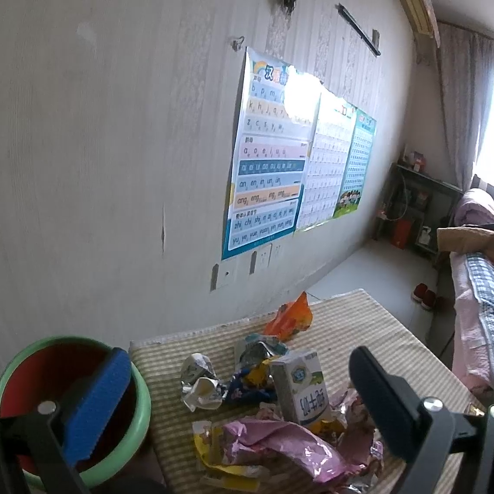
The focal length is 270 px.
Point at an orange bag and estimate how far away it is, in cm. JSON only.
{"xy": [295, 317], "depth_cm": 41.6}
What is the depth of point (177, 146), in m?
0.49
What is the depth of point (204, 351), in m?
0.41
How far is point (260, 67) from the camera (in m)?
0.52
